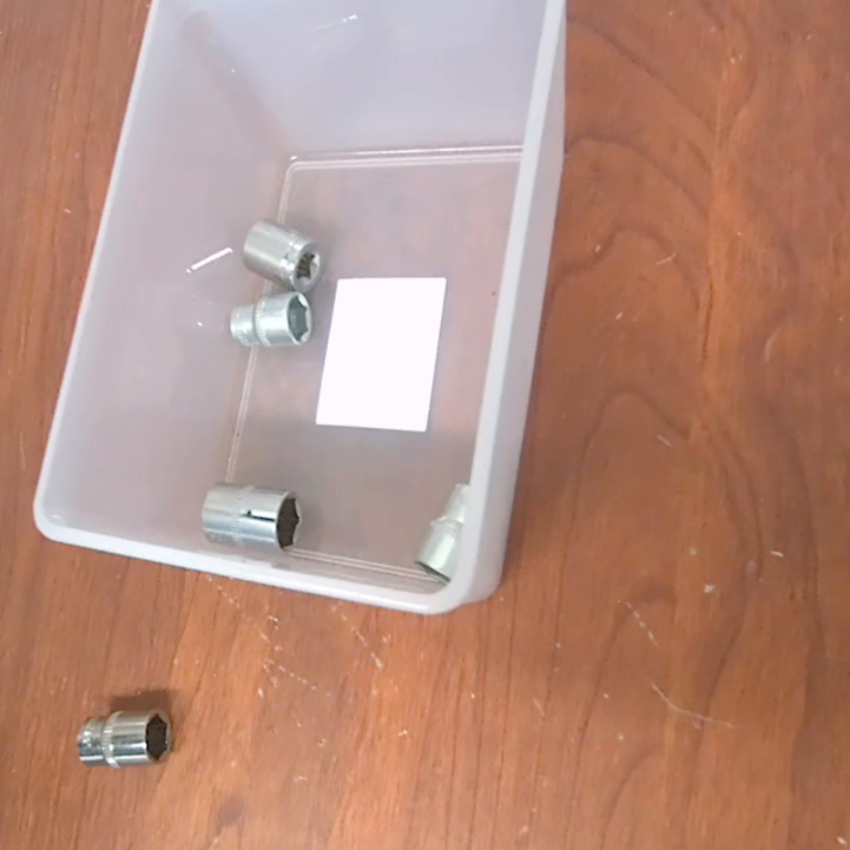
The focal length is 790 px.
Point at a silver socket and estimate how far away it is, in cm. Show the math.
Position in the image: (118, 742)
Edges: (78, 739), (171, 739)
Size in pixels = 171 - 78 = 93 px
True size ~ 2.8 cm
Depth = focal length * true size / size in pixels = 790 * 2.8 / 93 = 23.8 cm
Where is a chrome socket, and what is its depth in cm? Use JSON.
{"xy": [276, 250], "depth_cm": 25.0}
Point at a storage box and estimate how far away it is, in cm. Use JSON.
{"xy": [347, 93], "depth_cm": 23.8}
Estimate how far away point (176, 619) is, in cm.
25.8
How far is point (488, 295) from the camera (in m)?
0.24
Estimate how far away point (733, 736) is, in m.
0.19
